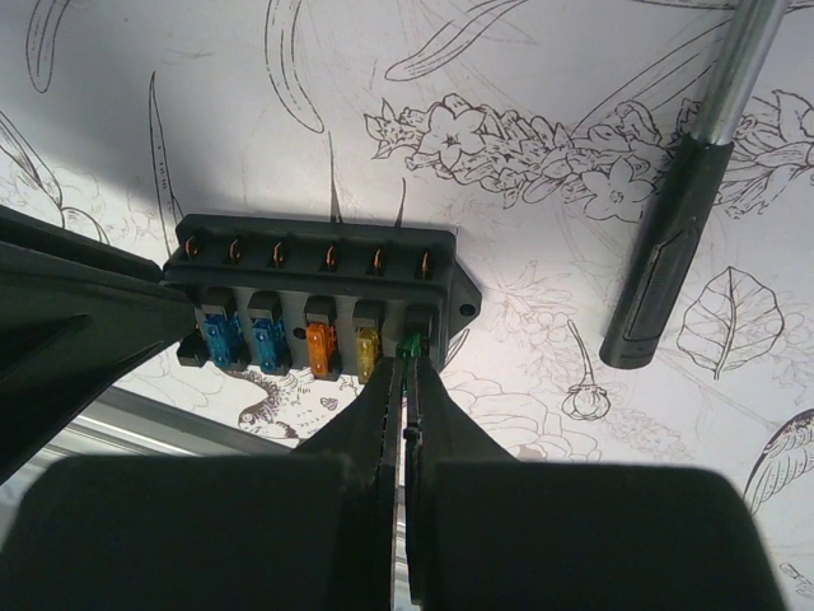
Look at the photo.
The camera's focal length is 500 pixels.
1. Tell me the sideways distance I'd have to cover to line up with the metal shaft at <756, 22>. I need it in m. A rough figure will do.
right by 0.08 meters
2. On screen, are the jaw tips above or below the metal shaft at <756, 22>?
below
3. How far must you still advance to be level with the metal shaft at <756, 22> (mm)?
37 millimeters
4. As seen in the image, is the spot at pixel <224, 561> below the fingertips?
yes
